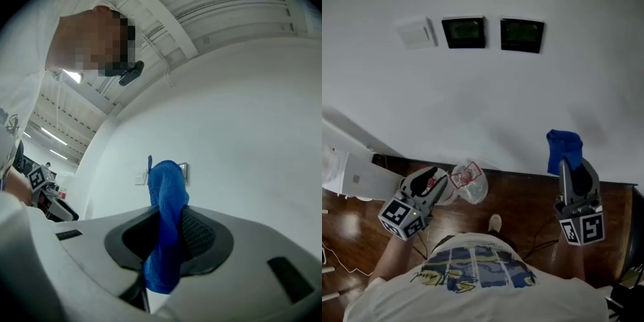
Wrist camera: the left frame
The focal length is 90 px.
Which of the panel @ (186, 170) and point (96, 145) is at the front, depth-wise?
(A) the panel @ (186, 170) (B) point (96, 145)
(A) the panel @ (186, 170)

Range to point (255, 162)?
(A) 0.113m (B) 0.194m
(B) 0.194m

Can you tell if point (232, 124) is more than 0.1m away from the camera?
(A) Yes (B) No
(A) Yes

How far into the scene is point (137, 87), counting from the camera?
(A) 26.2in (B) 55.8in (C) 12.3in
(B) 55.8in

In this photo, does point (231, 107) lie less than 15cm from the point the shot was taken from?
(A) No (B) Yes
(A) No

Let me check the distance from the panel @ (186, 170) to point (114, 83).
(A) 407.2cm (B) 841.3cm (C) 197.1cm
(C) 197.1cm

